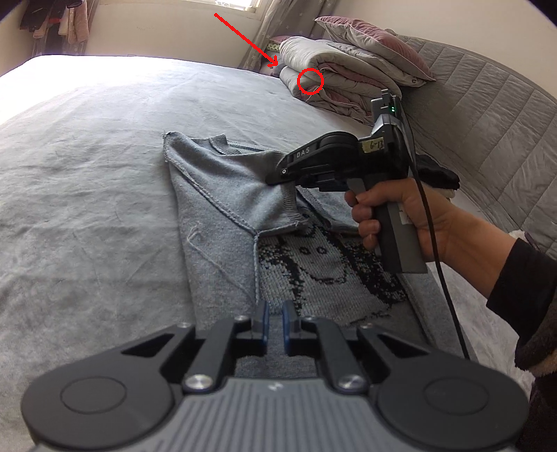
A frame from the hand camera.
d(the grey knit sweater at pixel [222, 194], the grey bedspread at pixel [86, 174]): 0.171 m
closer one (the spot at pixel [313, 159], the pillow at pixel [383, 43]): The spot at pixel [313, 159]
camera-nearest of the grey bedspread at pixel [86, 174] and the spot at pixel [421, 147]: The grey bedspread at pixel [86, 174]
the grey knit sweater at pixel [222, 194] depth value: 0.277 m
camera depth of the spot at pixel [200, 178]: 0.284 m
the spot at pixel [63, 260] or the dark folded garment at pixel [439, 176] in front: The spot at pixel [63, 260]
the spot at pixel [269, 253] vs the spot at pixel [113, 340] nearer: The spot at pixel [113, 340]
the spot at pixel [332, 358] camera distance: 0.071 m
